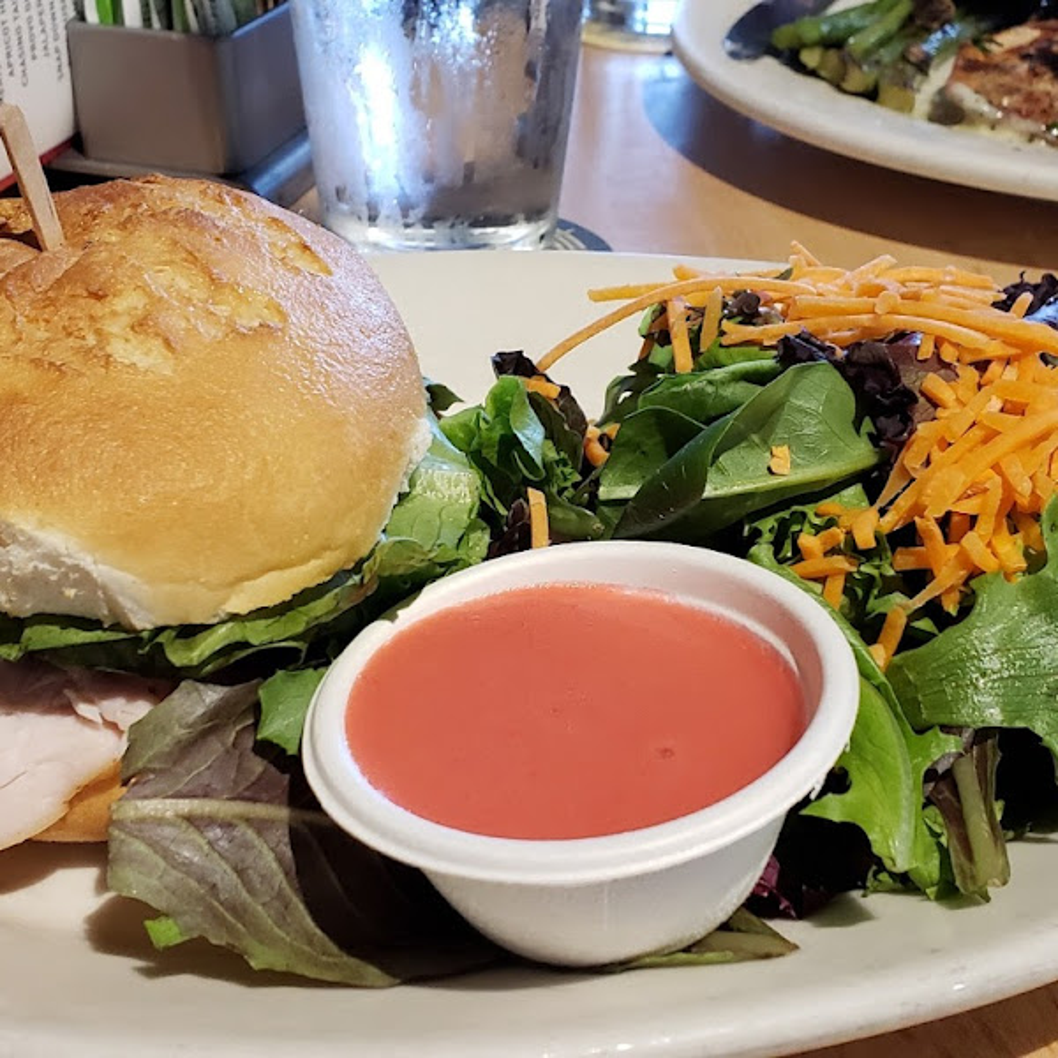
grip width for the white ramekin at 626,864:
6 cm
